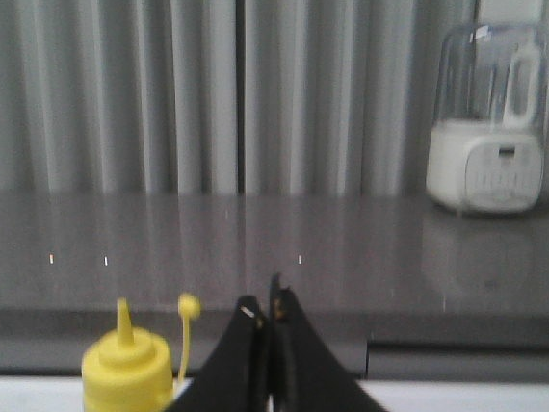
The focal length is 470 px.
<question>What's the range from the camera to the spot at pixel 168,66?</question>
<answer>around 116.4 centimeters</answer>
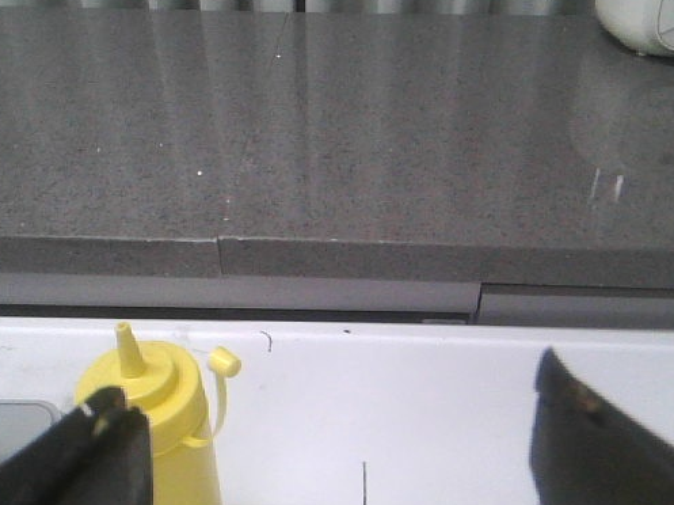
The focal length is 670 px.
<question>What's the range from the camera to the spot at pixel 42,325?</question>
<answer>around 59.9 centimeters</answer>
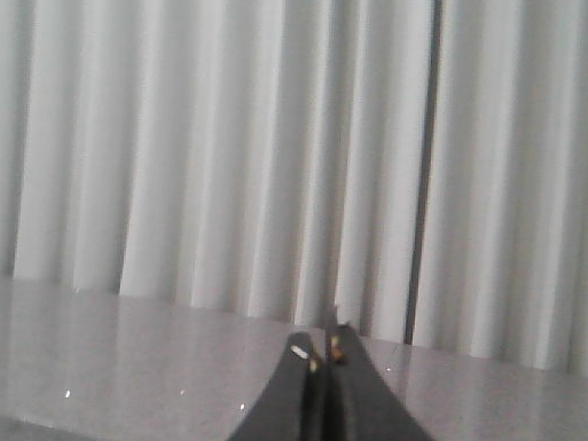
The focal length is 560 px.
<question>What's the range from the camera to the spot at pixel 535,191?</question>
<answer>around 109.0 centimeters</answer>
